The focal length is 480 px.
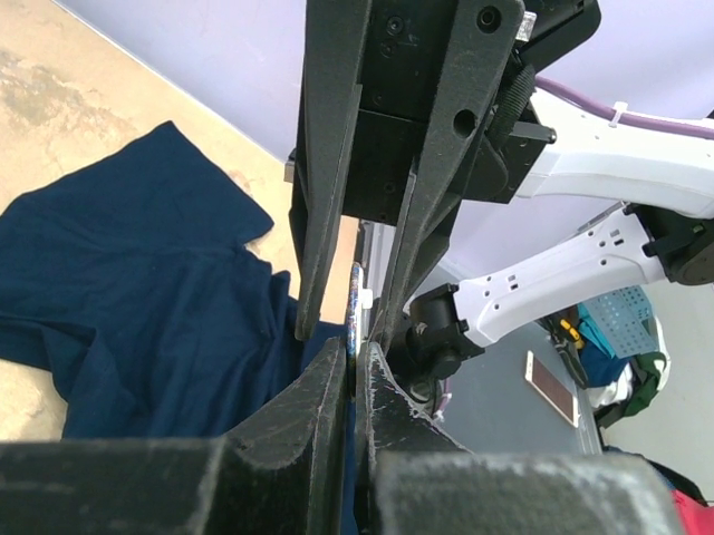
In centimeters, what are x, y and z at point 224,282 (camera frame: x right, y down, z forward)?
(-14.0, 1.6, 51.7)

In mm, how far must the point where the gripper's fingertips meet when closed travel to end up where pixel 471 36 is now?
107

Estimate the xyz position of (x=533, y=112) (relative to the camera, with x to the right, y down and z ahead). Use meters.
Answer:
(0.117, -0.103, 0.313)

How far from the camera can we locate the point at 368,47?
17.0 cm

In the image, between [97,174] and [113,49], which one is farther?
[113,49]

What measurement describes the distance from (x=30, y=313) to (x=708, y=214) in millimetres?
537

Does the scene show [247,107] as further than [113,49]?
Yes

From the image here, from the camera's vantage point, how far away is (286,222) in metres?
0.641

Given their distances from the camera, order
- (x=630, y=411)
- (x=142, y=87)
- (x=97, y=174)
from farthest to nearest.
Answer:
(x=630, y=411) → (x=142, y=87) → (x=97, y=174)

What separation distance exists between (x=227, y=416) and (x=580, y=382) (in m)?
0.785

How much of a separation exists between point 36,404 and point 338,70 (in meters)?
0.346

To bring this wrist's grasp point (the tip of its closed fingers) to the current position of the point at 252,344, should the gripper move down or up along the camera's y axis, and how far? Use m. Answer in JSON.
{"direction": "down", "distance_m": 0.055}

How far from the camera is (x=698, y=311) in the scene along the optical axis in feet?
7.962

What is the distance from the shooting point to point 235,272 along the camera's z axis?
1.740 feet

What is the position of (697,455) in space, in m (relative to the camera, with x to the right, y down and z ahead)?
(1.513, 0.835, 2.045)

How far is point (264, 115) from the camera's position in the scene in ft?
2.315

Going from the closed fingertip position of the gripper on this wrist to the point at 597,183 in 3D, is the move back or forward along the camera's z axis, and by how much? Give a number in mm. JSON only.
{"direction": "forward", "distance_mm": 193}

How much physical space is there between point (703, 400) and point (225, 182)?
8.176 feet

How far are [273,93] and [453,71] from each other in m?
0.573

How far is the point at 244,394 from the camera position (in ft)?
1.513

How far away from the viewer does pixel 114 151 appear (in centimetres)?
51.9

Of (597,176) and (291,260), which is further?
(291,260)

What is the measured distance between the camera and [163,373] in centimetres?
39.9

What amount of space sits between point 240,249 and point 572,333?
77.1cm

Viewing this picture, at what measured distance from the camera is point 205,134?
0.625 metres

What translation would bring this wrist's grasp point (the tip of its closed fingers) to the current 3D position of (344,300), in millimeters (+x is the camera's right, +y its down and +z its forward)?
(-16, 18, 492)

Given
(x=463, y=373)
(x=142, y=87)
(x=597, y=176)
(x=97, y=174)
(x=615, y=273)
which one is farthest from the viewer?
(x=463, y=373)
